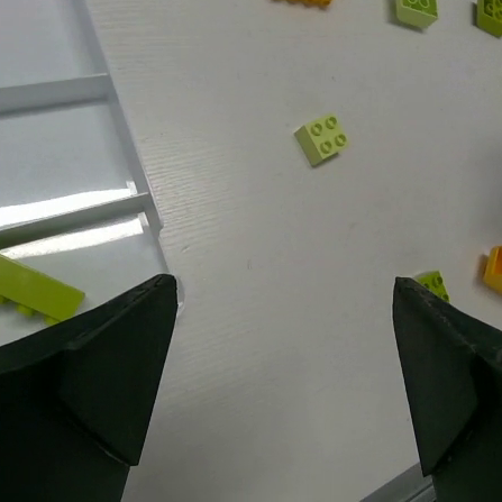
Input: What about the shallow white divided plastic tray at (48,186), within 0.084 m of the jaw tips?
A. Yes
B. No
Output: B
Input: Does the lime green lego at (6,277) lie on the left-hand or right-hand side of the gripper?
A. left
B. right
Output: A
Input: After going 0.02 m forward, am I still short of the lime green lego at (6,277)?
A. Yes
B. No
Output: A
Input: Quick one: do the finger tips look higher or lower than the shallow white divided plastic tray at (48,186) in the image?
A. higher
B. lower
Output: B
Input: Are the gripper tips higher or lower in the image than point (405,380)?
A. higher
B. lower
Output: A
